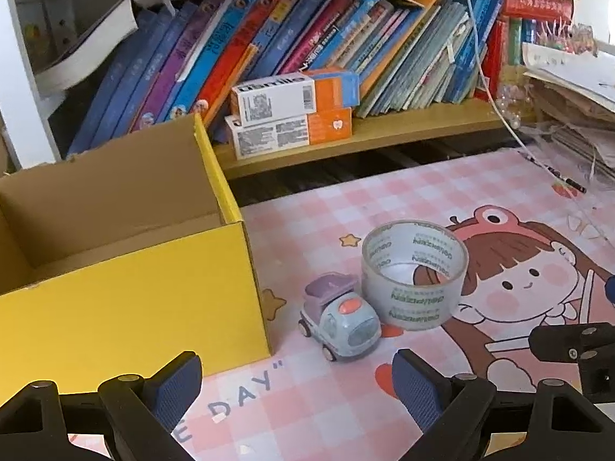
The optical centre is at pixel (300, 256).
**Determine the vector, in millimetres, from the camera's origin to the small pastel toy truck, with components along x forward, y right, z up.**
(259, 26, -37)

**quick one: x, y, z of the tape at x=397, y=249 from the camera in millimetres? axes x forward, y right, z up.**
(340, 86, 9)

